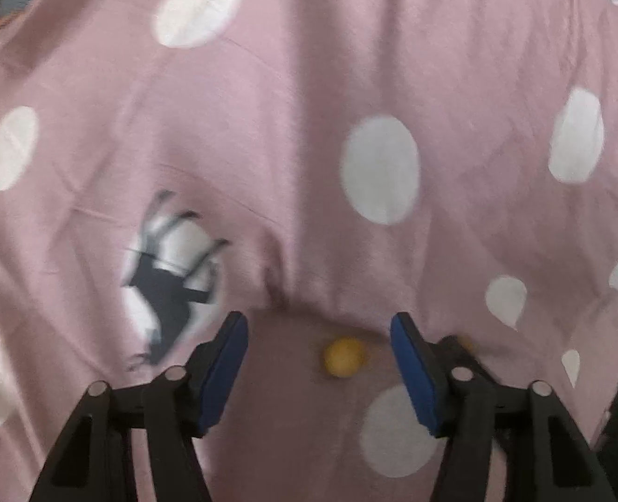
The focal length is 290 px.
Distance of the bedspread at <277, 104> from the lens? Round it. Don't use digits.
Fourteen centimetres
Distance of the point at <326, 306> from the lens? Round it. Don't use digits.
Sixteen centimetres
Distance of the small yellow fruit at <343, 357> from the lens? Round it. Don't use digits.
Sixteen centimetres
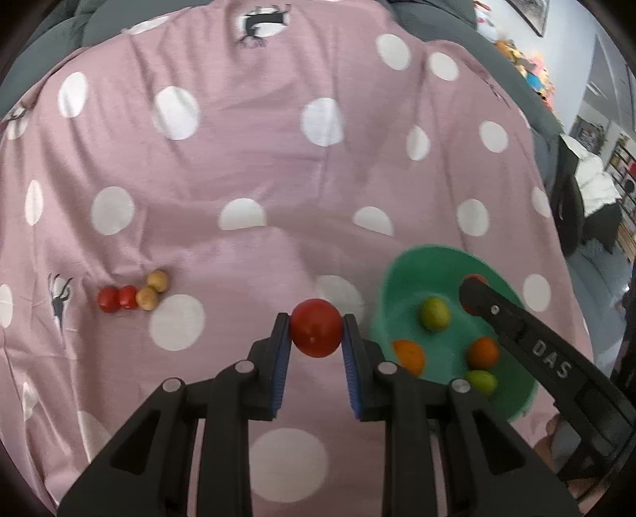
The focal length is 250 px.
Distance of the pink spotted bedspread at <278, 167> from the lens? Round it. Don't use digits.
Thirty-two centimetres
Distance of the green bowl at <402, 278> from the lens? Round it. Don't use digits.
Twenty-six centimetres
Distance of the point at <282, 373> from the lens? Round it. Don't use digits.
Nine centimetres
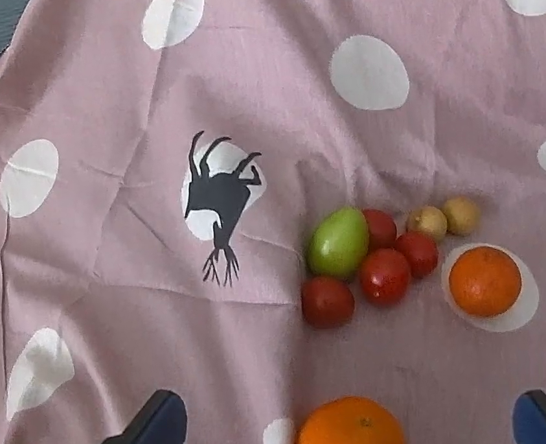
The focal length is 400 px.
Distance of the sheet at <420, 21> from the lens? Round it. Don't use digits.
Twenty-eight centimetres
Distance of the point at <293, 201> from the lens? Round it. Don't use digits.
Twenty-four centimetres
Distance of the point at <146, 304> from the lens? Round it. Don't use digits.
Twenty-three centimetres
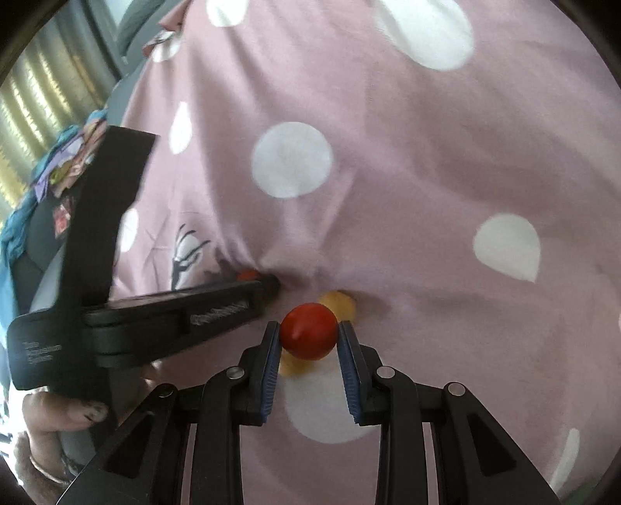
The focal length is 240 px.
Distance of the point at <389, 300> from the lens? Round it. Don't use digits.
Fifteen centimetres
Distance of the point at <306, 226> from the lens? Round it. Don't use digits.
Seventeen centimetres
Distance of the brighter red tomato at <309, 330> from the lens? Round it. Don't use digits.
Eleven centimetres
